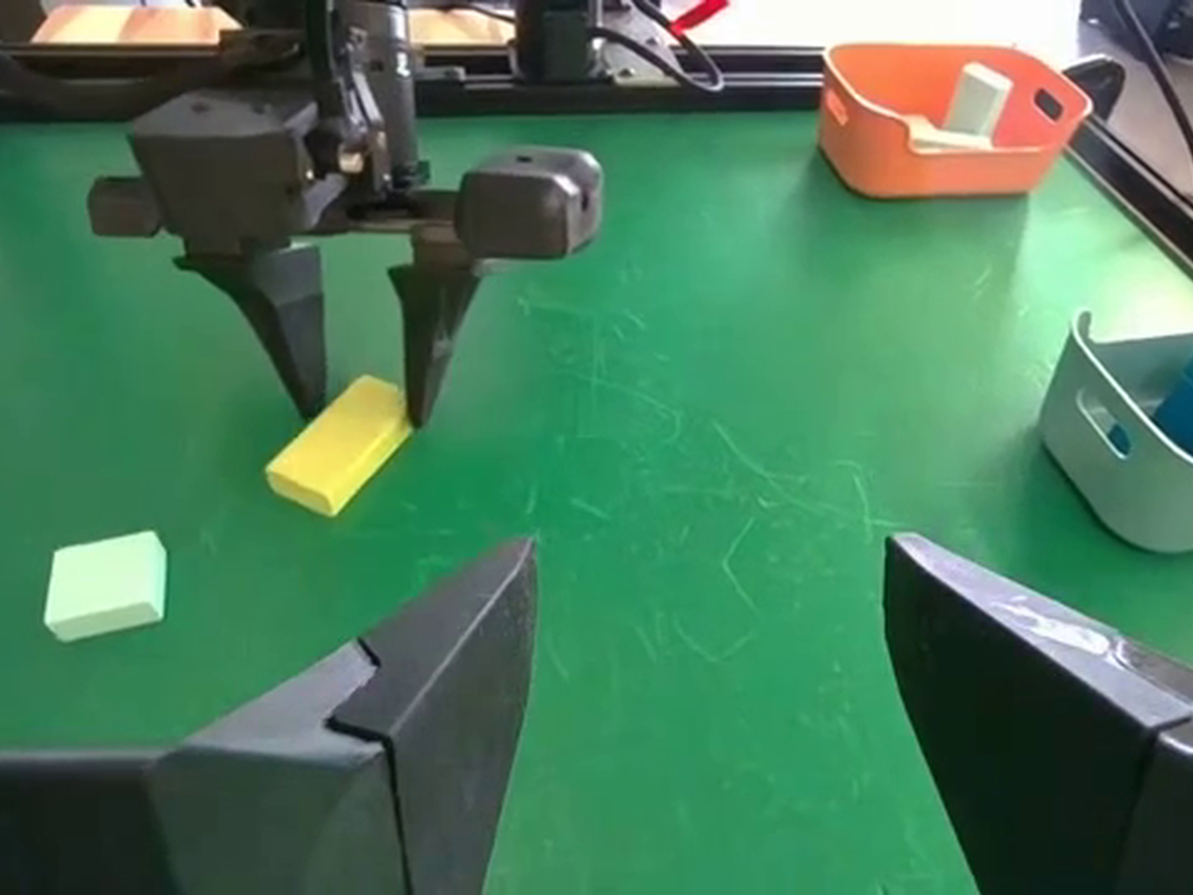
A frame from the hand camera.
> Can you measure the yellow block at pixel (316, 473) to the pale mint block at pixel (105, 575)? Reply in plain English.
Close to 3.0 inches.
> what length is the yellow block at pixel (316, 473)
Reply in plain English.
That's around 2.4 inches.
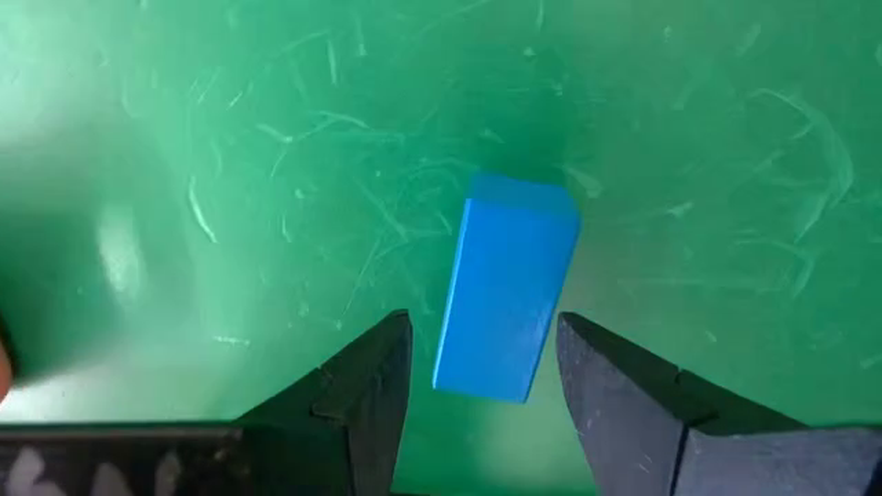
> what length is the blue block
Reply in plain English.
That's around 2.4 inches.
